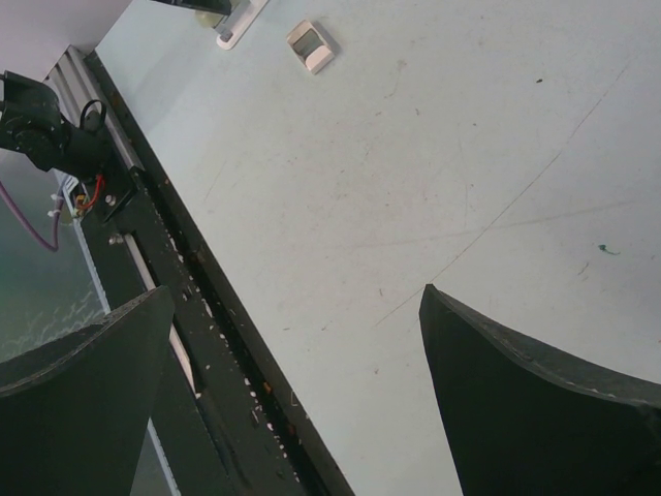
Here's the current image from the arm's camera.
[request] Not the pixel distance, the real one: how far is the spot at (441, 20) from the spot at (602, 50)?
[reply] That's roughly 13.8 cm.
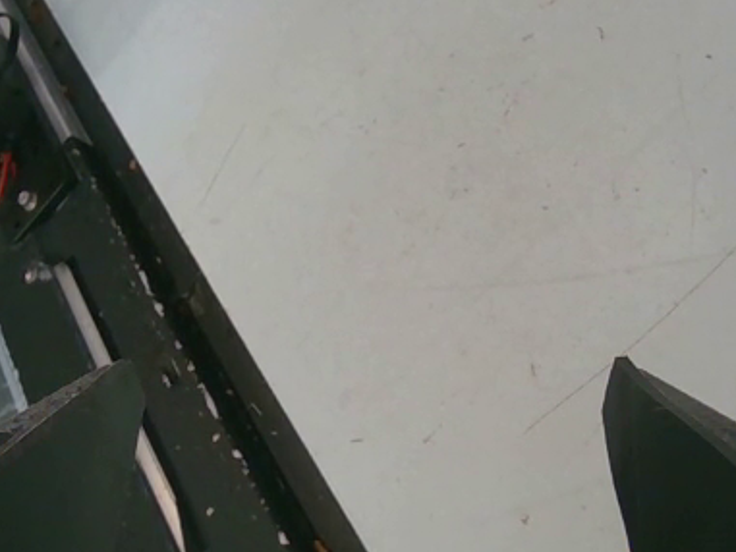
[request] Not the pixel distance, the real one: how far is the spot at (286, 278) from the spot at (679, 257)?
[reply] That's roughly 20.7 cm.
